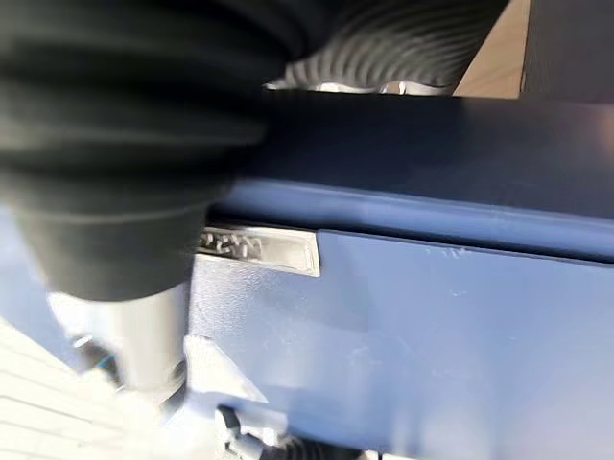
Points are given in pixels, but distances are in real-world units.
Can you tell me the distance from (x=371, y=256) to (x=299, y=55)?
49mm

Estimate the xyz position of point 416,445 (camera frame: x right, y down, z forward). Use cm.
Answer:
(7.7, 12.3, 18.6)

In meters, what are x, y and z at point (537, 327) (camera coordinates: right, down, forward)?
(0.064, 0.022, 0.079)

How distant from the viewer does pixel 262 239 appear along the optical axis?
8.1 cm

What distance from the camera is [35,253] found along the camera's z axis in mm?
77

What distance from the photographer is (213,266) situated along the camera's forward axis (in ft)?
0.315

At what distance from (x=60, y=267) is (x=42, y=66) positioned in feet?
0.149

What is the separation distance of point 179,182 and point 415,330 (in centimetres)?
8.0

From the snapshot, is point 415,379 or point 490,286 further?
point 415,379

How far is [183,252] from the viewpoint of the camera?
0.243ft

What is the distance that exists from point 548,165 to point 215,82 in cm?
7.4

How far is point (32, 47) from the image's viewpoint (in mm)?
62

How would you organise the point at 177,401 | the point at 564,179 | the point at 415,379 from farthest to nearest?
the point at 177,401 → the point at 415,379 → the point at 564,179

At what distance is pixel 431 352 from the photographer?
99 millimetres

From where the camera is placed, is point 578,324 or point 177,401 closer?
point 578,324

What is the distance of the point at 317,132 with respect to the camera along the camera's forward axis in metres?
0.079

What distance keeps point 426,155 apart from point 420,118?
0.015 m

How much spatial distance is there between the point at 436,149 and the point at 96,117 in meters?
0.081

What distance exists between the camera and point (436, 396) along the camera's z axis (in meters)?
0.118

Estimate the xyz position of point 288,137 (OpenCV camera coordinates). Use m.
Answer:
(-0.001, -0.028, 0.080)

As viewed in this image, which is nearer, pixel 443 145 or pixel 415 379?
pixel 443 145

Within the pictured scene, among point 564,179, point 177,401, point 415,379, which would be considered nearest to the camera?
point 564,179

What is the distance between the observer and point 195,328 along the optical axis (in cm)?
13.8
